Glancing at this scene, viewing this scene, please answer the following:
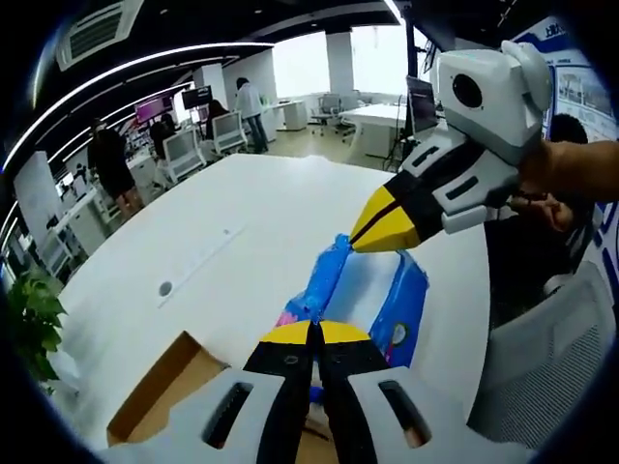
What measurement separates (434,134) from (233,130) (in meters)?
3.07

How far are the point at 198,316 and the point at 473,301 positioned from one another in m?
0.50

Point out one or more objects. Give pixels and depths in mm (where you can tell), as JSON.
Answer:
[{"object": "grey mesh chair", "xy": [542, 377]}, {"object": "white table", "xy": [232, 242], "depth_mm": 453}, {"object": "blue soft pack", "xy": [379, 290]}, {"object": "open cardboard shoe box", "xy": [155, 391]}]

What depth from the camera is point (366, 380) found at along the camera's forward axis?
0.171ft

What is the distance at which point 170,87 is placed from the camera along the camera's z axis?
4.26 m

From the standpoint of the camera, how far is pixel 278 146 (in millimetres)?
3732

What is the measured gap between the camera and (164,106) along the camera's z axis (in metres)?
1.99

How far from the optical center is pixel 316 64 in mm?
3828

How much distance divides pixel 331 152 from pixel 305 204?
288.1cm

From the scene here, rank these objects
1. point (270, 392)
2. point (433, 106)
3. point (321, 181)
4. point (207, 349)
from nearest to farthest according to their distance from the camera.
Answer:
point (270, 392) → point (207, 349) → point (321, 181) → point (433, 106)

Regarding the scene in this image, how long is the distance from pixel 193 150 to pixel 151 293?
2.40 m

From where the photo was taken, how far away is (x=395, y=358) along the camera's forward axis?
0.363 ft

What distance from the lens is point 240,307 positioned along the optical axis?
1.048 ft

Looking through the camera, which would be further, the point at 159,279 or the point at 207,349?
the point at 159,279

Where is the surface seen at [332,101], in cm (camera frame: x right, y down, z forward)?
(32.7, -276.7, 372.3)

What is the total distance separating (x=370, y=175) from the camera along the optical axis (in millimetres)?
656

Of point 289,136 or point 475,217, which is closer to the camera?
point 475,217

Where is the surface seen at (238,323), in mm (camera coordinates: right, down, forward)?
(-129, 152, 296)
